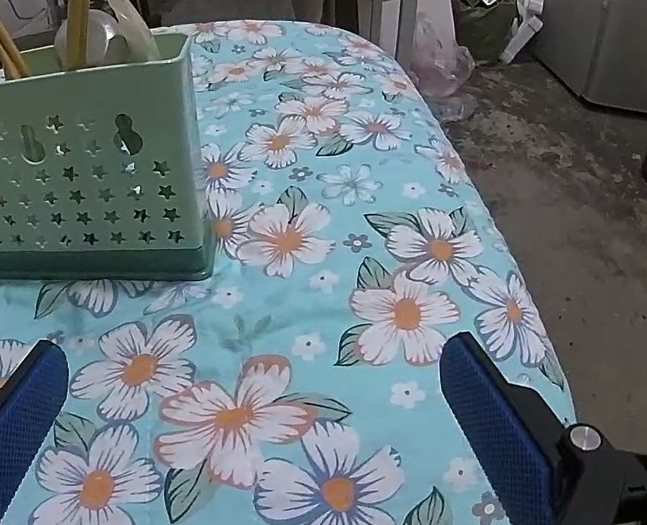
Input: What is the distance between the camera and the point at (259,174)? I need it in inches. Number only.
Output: 14.1
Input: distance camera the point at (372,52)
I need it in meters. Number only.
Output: 0.563
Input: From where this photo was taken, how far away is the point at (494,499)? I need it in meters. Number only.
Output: 0.202
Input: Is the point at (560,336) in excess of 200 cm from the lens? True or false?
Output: false
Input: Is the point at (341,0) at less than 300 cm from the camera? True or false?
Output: true
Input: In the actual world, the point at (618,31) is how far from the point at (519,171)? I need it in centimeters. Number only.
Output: 84.2
